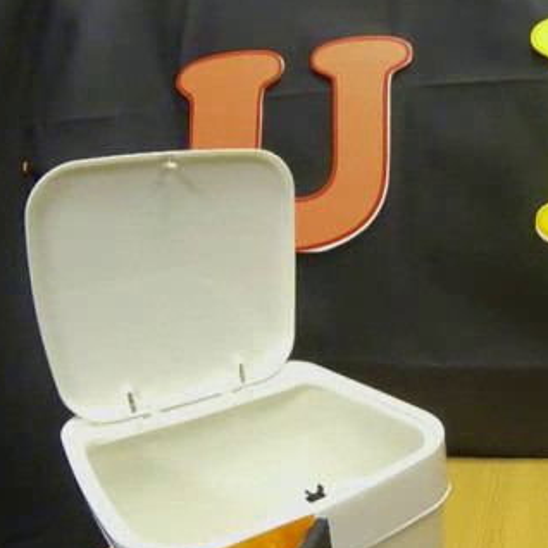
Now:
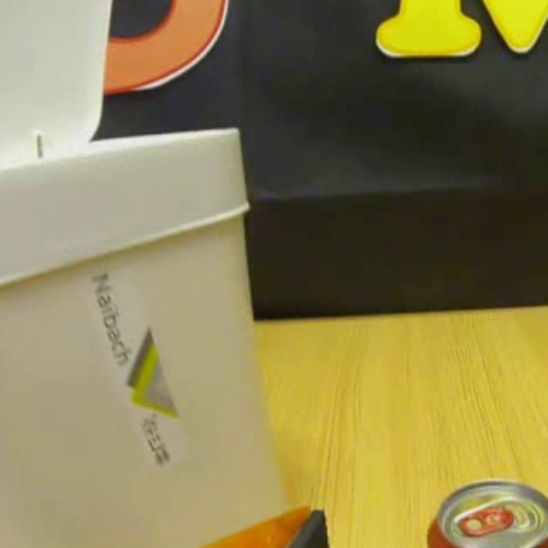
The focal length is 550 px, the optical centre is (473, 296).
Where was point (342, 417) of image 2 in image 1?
out of view
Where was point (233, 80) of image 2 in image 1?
[400, 250]
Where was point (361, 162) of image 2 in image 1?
[521, 335]
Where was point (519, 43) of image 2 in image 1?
out of view
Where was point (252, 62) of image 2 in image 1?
[417, 234]
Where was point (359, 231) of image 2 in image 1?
[516, 394]
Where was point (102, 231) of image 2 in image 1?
[353, 533]
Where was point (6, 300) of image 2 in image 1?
out of view
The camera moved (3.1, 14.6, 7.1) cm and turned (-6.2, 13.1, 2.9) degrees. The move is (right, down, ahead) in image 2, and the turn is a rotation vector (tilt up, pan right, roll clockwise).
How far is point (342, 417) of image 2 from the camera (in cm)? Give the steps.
Same point in image 1: out of view, so can't triangulate
Estimated depth ≈ 46.4 cm
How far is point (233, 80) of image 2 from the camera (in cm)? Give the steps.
Same point in image 1: (400, 250)
Lens distortion: too large to triangulate
Estimated depth ≈ 51.8 cm
